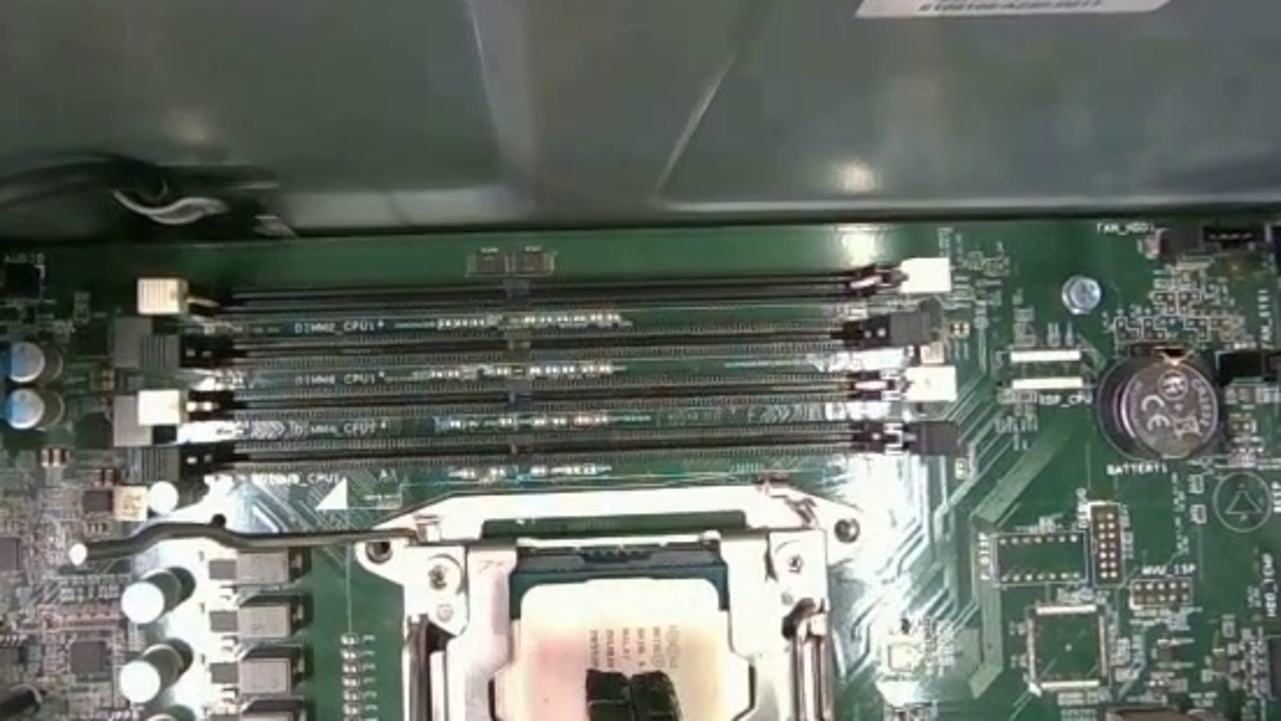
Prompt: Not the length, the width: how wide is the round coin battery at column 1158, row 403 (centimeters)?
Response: 2.4

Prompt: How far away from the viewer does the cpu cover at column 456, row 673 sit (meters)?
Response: 0.176

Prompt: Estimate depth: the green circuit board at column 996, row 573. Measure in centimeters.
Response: 18.8

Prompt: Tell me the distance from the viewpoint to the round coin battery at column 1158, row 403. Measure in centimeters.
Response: 18.5

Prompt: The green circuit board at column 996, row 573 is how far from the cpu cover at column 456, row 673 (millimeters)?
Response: 111

